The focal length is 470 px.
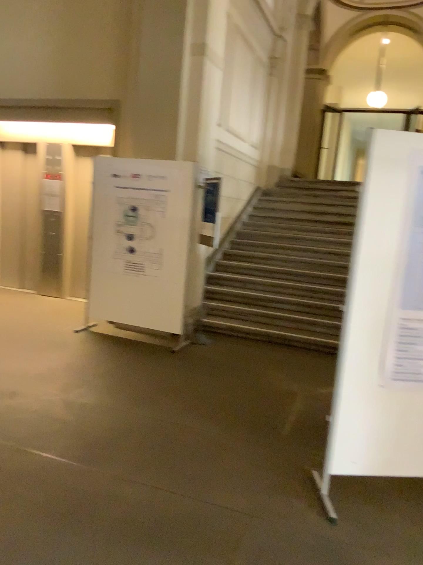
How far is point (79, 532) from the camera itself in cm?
211

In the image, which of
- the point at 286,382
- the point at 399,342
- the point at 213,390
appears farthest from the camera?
the point at 286,382

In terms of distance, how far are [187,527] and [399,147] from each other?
2.08 meters

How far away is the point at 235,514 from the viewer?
233cm

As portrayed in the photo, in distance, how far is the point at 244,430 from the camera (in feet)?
10.6

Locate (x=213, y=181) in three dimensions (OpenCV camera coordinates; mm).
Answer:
(14, -1052, 4926)

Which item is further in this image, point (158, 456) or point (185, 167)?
point (185, 167)

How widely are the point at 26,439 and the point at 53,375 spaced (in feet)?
3.45

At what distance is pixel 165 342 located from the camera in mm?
4949

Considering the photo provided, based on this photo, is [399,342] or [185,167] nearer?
[399,342]

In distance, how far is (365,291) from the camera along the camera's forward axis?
2.38 metres

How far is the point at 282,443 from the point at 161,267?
8.01ft

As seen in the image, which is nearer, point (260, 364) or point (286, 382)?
point (286, 382)

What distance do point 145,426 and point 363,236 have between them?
1.88 metres

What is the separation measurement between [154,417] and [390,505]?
1588 millimetres

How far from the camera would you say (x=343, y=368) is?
2428 millimetres

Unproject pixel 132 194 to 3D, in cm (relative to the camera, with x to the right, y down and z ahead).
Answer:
(-85, -92, 497)

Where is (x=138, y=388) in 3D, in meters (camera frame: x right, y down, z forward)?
(-0.59, 0.86, 3.76)

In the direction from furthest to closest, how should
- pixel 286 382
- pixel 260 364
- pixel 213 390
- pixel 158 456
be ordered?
pixel 260 364 → pixel 286 382 → pixel 213 390 → pixel 158 456

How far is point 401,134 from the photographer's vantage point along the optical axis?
228 cm

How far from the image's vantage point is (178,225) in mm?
4793

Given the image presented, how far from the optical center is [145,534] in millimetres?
2137

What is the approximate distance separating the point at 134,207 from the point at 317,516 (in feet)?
11.7
